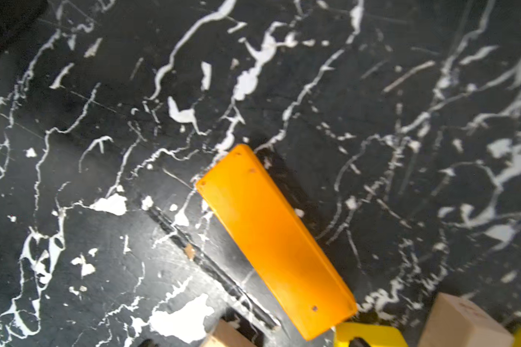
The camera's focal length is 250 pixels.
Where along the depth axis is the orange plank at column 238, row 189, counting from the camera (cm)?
10.8 cm.
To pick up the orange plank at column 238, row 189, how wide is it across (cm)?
2.9 cm.
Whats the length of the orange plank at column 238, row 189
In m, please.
0.085 m.
